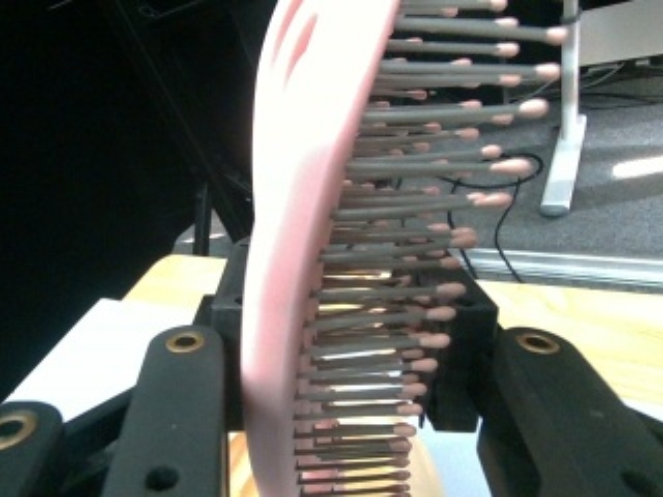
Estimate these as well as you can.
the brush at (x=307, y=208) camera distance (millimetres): 60
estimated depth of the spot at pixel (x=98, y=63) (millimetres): 1079
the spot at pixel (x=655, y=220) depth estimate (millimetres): 1142
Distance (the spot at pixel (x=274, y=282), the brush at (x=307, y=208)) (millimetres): 12
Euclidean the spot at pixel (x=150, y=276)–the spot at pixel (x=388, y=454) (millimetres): 494
